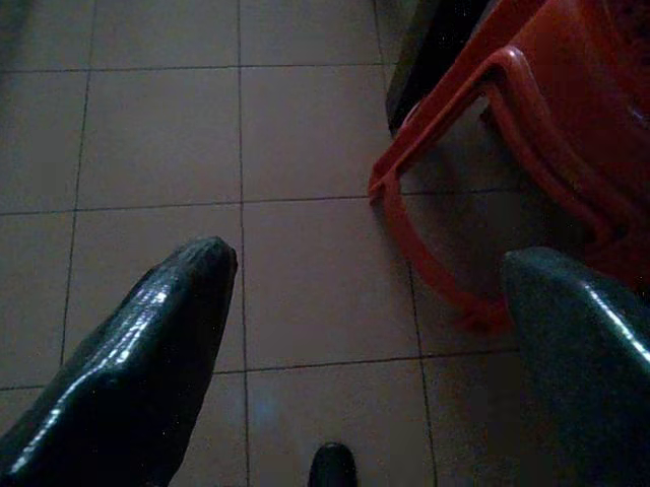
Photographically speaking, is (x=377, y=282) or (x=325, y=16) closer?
(x=377, y=282)

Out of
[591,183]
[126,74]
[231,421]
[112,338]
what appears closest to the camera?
[112,338]

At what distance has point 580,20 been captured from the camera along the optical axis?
299mm

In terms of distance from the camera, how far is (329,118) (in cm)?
85.2

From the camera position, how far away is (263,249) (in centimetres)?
75.0

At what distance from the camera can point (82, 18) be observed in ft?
2.89

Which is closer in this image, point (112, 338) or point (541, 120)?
point (112, 338)

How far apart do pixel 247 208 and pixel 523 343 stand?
71.2 centimetres

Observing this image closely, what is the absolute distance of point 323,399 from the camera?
0.68 meters

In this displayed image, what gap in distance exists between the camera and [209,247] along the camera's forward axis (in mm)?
89

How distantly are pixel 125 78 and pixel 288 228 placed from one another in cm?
46.9

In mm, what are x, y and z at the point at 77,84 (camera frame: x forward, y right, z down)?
(837, -499, -309)

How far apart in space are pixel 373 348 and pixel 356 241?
0.19m

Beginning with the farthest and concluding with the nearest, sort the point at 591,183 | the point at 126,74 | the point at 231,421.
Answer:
the point at 126,74
the point at 231,421
the point at 591,183

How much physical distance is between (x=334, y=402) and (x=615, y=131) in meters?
0.55

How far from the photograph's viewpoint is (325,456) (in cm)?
62.6

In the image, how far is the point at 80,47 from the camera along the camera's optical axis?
2.829ft

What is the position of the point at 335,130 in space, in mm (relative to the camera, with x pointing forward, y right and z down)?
(846, 24, -219)

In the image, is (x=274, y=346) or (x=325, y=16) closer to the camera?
(x=274, y=346)

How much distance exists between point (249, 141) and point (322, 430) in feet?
1.79

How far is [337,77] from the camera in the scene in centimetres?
88.1

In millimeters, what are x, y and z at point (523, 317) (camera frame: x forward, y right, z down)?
(91, 44, 18)

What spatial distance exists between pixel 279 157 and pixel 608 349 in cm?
78.1
